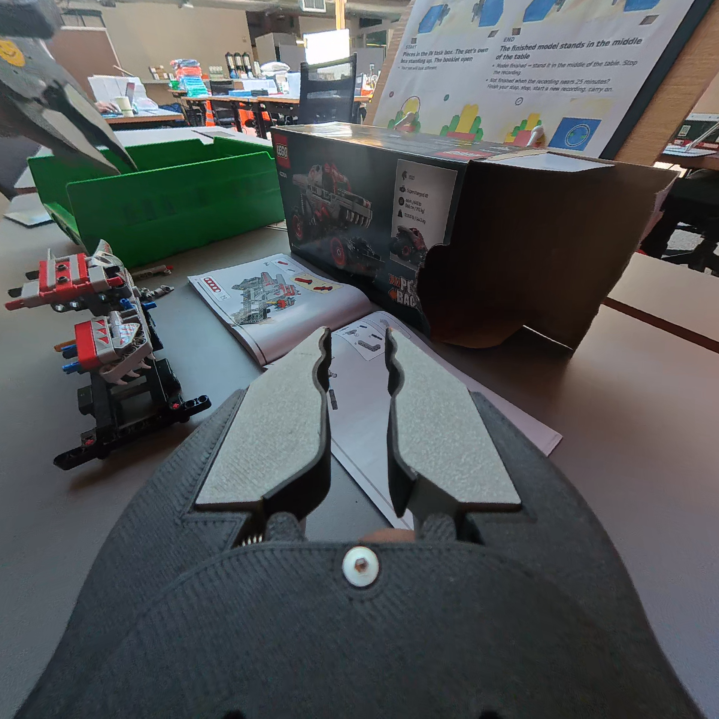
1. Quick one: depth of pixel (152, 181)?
35.7 cm.
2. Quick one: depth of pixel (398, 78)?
37.7 cm.
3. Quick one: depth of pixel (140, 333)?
19.1 cm.
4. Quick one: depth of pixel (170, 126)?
254.0 cm.
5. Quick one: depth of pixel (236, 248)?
43.9 cm.
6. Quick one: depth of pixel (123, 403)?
22.9 cm.
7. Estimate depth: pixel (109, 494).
17.8 cm.
